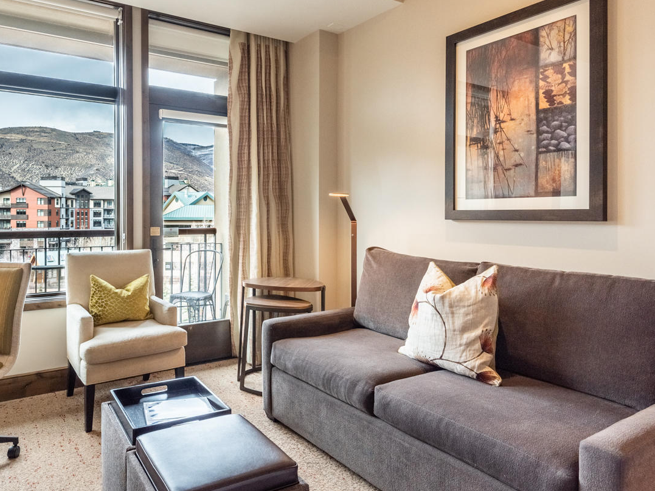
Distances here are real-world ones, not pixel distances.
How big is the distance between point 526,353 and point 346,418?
2.74 feet

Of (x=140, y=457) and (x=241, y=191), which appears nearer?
(x=140, y=457)

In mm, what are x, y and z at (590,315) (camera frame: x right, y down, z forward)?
(1023, 271, 2060)

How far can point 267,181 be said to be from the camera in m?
3.93

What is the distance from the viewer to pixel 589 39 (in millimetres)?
2374

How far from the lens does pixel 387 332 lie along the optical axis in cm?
284

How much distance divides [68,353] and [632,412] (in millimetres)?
2908

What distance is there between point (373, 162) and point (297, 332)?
143cm

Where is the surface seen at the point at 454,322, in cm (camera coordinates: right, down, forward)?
(55, 34, 224)

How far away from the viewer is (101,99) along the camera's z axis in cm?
329

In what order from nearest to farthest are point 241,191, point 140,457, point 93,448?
1. point 140,457
2. point 93,448
3. point 241,191

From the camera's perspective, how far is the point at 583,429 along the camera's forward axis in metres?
1.70

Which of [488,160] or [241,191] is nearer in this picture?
[488,160]

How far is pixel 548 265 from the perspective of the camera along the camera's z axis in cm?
262

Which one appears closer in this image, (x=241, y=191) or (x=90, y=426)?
(x=90, y=426)

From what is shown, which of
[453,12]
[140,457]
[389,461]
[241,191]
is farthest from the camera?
[241,191]

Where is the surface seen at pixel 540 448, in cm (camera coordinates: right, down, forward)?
(64, 61, 159)

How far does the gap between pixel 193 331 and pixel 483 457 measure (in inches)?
102

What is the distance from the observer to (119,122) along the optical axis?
11.1ft

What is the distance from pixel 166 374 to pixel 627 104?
3.26 m

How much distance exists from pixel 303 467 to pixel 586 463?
4.27 ft

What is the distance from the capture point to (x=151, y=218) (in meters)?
3.53

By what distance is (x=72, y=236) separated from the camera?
325cm
